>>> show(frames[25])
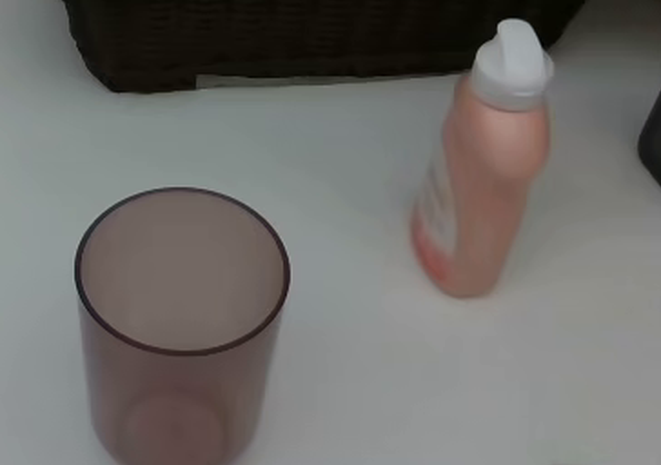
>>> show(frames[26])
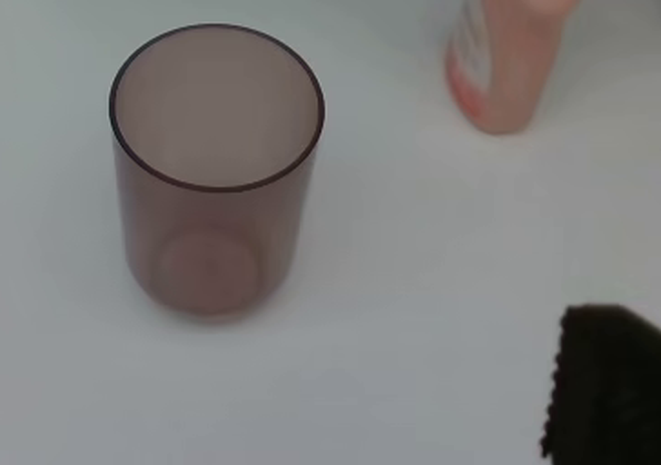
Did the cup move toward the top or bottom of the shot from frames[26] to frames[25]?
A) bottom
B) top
A
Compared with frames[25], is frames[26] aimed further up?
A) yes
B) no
B
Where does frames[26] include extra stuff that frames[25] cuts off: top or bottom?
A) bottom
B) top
A
